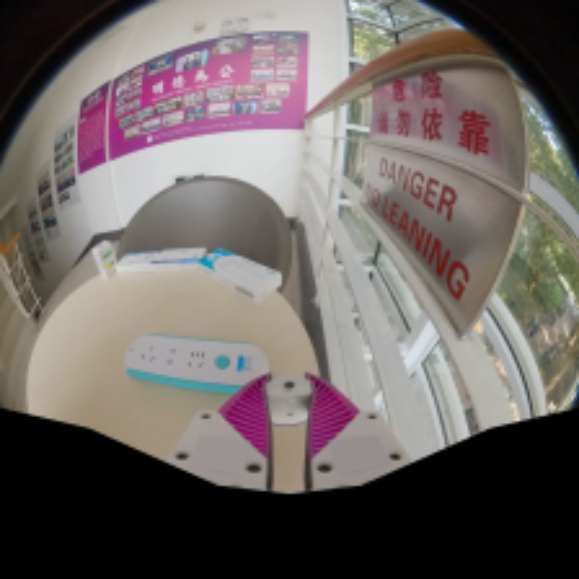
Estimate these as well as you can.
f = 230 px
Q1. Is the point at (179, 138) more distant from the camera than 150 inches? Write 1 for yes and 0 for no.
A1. 0

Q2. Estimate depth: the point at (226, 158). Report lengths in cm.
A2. About 183 centimeters

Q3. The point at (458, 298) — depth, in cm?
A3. About 19 centimeters

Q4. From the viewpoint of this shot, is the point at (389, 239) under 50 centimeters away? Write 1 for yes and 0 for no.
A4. 1

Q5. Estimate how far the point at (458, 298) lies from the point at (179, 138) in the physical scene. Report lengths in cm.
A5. About 240 centimeters

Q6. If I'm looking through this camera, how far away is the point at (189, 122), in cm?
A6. About 153 centimeters

